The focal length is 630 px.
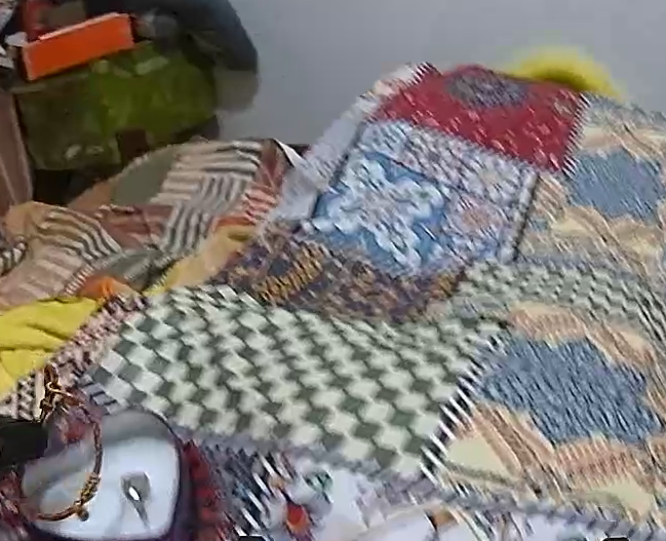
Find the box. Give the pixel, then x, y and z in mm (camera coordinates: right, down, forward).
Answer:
[119, 529], at (-111, 124, 288)

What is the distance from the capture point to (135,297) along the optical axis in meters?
0.531

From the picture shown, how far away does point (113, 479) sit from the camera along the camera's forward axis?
31.9 centimetres

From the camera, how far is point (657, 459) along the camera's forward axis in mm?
318

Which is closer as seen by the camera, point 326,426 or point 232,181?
point 326,426

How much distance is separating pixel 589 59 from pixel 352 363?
126.7cm

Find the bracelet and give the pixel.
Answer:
[83, 462]

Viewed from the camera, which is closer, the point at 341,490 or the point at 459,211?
the point at 341,490

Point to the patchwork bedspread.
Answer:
(601,385)

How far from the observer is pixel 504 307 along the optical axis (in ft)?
1.574

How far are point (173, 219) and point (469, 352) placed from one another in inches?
31.46

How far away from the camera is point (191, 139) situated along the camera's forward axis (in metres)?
1.869

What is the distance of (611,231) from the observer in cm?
62.0

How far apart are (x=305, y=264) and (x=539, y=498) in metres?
0.375

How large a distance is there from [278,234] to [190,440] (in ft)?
1.013

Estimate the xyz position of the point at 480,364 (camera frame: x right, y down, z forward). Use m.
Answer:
(0.091, 0.058, 0.383)

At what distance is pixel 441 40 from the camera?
152.6cm

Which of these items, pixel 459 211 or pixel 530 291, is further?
pixel 459 211

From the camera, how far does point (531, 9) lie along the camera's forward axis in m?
1.370

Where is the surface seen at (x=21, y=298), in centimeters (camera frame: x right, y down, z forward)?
(-45.9, 2.1, 85.4)
